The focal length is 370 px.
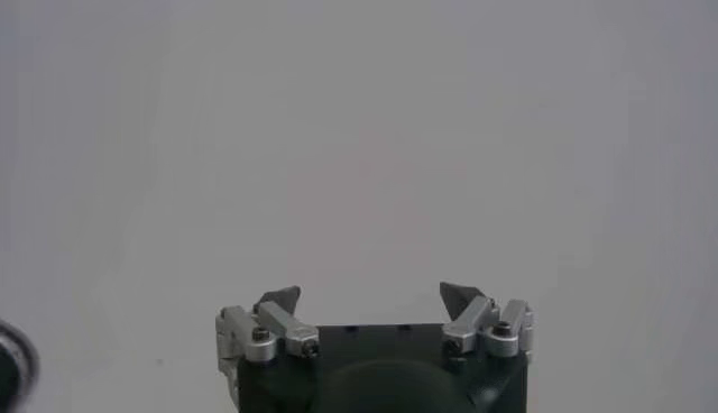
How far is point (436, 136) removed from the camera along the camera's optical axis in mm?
426

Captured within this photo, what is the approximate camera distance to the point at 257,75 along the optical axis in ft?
1.550

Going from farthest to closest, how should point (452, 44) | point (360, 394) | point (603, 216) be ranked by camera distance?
point (452, 44) > point (603, 216) > point (360, 394)

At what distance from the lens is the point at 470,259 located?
406 mm

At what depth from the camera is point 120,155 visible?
0.495m

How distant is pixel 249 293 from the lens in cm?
44.7

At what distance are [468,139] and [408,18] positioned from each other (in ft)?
0.558

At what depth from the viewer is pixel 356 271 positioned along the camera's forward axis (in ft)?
1.401

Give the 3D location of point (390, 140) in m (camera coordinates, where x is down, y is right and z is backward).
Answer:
(-0.085, 0.034, -0.435)

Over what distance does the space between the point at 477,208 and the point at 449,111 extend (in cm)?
11.6

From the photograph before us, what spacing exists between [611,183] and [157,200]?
0.542 meters

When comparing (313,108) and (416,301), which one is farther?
(313,108)

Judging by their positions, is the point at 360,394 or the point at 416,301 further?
the point at 416,301

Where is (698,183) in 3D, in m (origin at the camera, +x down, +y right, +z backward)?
(-0.031, 0.350, -0.380)

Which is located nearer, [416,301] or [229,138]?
[416,301]

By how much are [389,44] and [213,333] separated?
41.5cm

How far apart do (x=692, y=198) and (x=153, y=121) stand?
64.1 cm

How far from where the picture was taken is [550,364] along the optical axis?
382mm

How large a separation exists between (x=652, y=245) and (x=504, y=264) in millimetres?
149

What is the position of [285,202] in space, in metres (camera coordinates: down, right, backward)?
(-0.013, -0.093, -0.451)

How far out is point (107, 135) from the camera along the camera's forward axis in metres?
0.500

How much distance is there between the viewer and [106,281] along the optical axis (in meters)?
0.483

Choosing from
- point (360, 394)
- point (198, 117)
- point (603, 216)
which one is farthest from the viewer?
point (198, 117)
